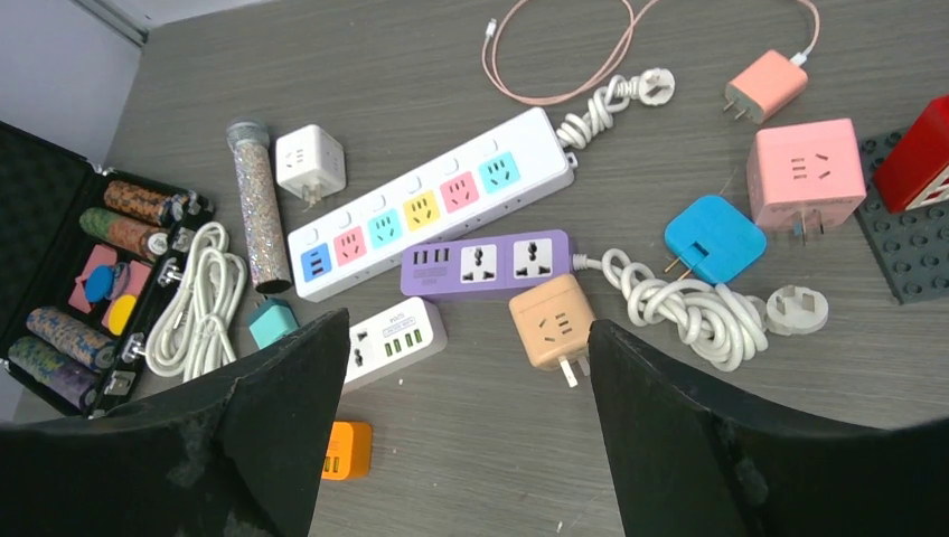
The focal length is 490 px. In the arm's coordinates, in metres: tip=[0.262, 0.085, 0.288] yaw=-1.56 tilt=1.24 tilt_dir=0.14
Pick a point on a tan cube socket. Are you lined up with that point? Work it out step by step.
Tan cube socket: at (552, 312)
Spot straight below the gripper: (598, 395)
Offset right in the image ≈ -0.021 m
Offset up in the image ≈ 0.057 m
Image right, in the arm's axes = (cos(yaw), sin(yaw)) = (cos(-1.56), sin(-1.56)) = (0.011, -1.000)
Image up, in the arm's axes = (-sin(yaw), cos(yaw)) = (1.000, 0.011)
Move = offset right × image right + offset up × image up = -0.021 × (0.011, -1.000) + 0.057 × (1.000, 0.011) = (0.057, 0.022) m
Target = tip + move = (0.262, 0.085) + (0.057, 0.022) = (0.319, 0.107) m
Length of the move = √(0.057² + 0.022²) = 0.061 m
Lined up (within 0.02 m)? 0.061 ≥ 0.02, so no
